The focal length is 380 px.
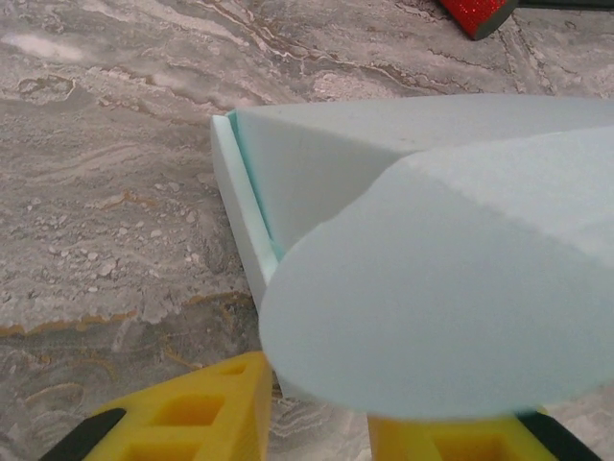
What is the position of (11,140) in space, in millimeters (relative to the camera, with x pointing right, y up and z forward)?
(-125, 38, 155)

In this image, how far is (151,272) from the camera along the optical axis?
0.487ft

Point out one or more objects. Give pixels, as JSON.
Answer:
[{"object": "box", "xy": [451, 288]}]

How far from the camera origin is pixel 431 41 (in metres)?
0.279

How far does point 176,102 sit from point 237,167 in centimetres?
8.6

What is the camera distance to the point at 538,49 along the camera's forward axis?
0.322m

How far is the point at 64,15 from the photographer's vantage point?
0.627ft

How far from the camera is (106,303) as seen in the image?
13.9cm

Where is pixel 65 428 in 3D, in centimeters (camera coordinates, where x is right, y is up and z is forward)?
(-7.9, -6.3, 11.9)

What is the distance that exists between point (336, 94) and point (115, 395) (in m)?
0.186

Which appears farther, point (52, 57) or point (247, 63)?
point (247, 63)

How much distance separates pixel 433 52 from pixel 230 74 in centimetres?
15.5

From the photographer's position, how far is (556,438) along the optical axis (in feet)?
0.180

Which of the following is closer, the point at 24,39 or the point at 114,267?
the point at 114,267

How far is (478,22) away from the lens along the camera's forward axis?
0.909ft

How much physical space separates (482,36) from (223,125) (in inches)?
10.12

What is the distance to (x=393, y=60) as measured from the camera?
0.835 feet
